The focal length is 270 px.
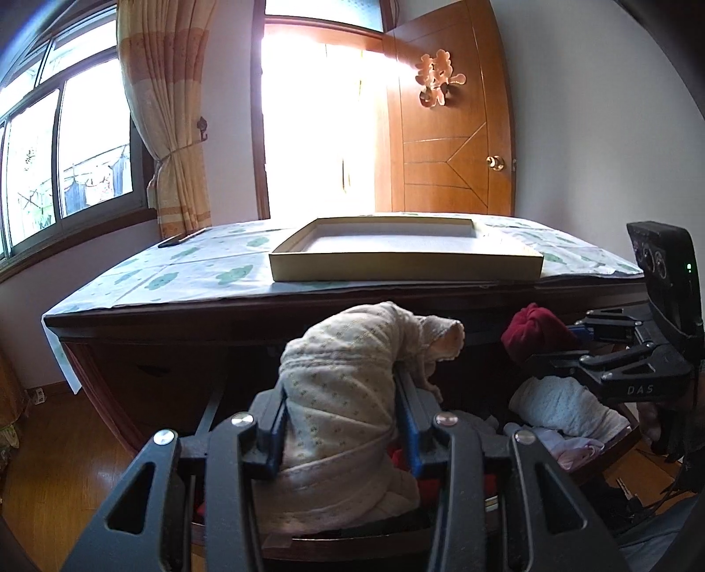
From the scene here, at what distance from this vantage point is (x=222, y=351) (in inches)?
11.06

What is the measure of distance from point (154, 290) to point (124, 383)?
204 millimetres

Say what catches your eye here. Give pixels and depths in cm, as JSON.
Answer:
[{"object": "shallow cardboard box", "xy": [406, 260], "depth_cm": 24.8}, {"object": "cream patterned underwear garment", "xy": [344, 387], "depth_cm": 8.4}, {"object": "dresser", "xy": [176, 269], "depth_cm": 34.9}, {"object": "wooden door", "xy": [450, 132], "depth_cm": 99.3}]

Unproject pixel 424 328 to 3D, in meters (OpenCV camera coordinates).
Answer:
(0.038, 0.013, 0.124)

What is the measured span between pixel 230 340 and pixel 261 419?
19.5 cm

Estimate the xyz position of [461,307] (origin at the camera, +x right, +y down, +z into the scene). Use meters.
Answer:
(0.112, 0.006, 0.242)

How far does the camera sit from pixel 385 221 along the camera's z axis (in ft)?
1.56

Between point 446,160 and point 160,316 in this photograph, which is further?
point 446,160

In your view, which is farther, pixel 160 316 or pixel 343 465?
pixel 160 316

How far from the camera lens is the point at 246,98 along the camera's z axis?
951 millimetres

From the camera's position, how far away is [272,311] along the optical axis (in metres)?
0.24

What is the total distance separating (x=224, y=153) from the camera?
3.360 feet

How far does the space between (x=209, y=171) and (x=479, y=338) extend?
49.51 inches

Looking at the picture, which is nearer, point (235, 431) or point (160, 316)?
point (235, 431)

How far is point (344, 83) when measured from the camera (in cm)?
237.7

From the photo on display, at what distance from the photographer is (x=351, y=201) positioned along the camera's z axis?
301.4 cm

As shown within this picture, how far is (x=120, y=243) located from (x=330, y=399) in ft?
4.31

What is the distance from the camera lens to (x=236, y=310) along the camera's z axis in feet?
0.77
